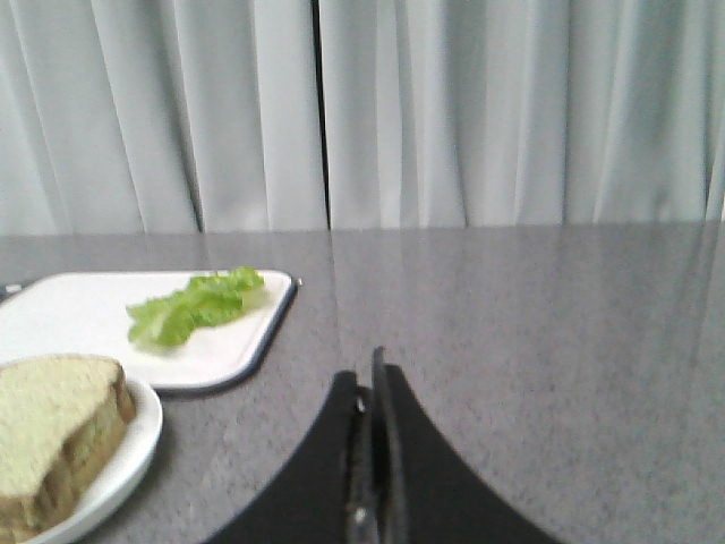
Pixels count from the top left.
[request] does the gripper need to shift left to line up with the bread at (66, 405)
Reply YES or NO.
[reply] YES
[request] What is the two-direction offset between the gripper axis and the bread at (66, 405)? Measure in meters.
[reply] 0.190 m to the left, 0.141 m down
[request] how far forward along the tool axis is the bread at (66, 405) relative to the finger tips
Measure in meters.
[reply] 0.202 m
